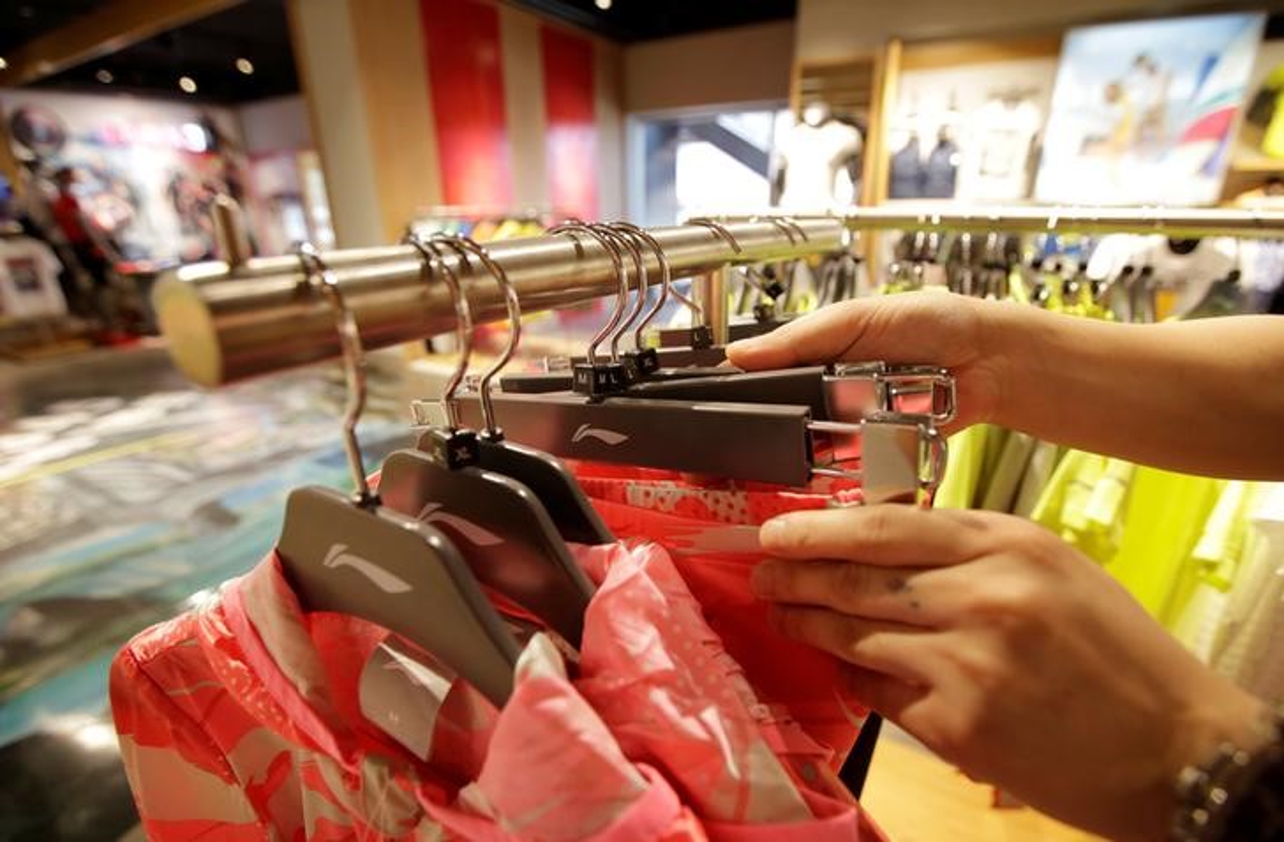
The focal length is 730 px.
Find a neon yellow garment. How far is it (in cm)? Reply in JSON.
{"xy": [1131, 523], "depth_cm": 96.6}
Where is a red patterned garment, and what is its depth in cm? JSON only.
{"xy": [725, 578], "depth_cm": 47.3}
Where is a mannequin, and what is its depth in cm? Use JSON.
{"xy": [819, 161], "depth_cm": 294.4}
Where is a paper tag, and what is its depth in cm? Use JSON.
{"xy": [404, 694], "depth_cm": 46.0}
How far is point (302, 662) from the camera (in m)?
0.451
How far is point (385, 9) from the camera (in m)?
3.116
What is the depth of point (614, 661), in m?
0.382
